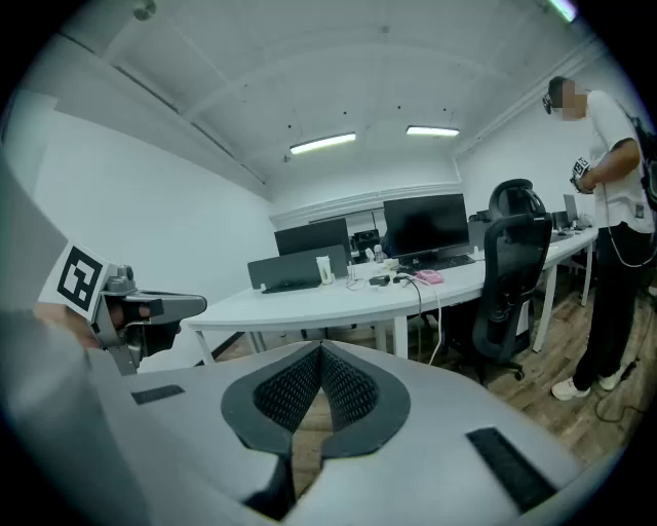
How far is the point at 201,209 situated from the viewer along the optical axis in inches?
66.10

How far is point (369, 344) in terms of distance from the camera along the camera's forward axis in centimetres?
141.3

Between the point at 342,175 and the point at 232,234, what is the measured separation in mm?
2785

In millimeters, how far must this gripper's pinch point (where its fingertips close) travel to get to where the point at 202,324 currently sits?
943

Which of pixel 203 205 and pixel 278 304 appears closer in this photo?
pixel 278 304

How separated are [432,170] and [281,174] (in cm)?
386.5

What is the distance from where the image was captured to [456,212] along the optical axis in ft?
2.800

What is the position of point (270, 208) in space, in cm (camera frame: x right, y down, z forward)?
(-139.4, -136.2, 363.2)

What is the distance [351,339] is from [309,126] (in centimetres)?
357.3

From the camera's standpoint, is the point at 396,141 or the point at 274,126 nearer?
the point at 274,126

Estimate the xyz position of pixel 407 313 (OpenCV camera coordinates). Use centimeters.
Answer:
(32.2, 20.5, 56.7)

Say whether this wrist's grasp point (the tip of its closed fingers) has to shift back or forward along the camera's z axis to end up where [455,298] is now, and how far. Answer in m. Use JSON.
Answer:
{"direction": "forward", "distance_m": 0.410}

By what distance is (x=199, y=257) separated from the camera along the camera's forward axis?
1564mm

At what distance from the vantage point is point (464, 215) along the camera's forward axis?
85.0cm

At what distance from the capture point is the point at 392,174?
332.7cm

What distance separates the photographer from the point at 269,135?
7.877ft

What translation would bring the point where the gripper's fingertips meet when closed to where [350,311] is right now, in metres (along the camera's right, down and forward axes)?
(0.098, 0.133, 0.466)

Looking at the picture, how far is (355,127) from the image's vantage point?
2.557 m

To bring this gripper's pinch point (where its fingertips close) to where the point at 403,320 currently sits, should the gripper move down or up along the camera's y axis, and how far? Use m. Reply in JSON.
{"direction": "down", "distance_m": 0.179}

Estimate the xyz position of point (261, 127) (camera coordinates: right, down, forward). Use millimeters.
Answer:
(-1185, -2451, 2180)

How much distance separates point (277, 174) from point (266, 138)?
1.145 metres

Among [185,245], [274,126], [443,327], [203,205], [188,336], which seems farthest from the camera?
[274,126]

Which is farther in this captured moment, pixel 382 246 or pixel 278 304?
pixel 382 246

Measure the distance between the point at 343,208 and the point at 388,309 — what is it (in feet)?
11.383

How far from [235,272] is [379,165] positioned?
12.601ft

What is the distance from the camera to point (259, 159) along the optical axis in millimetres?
2988

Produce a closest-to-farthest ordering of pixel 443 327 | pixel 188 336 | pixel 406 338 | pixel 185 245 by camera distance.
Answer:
pixel 406 338 < pixel 443 327 < pixel 188 336 < pixel 185 245
